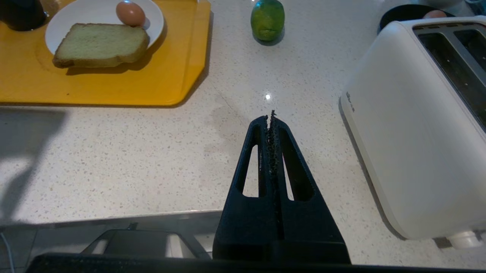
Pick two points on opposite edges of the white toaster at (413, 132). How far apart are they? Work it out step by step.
Actual size ≈ 24.7 cm
Opposite edges: (413, 20), (413, 238)
Apparent size = 238 - 20 = 218 px
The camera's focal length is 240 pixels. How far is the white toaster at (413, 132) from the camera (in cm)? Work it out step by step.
Distance = focal length × actual size / apparent size = 240 × 24.7 / 218 = 27.2 cm
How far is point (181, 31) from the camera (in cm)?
48.6
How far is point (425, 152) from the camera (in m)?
0.24
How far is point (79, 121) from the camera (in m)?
0.38
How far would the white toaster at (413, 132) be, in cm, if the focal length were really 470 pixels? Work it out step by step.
Distance = focal length × actual size / apparent size = 470 × 24.7 / 218 = 53.3 cm
